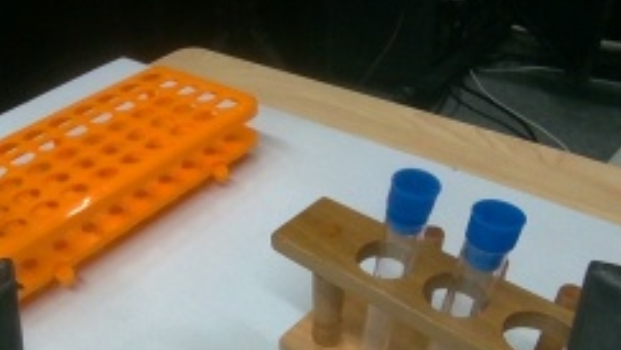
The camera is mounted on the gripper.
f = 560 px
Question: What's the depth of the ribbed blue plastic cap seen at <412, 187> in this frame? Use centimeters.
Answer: approximately 18.3 centimeters

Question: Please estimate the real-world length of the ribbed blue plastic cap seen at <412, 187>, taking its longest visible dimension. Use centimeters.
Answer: approximately 2.1 centimeters

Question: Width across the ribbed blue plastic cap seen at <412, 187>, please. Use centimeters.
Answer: approximately 1.5 centimeters

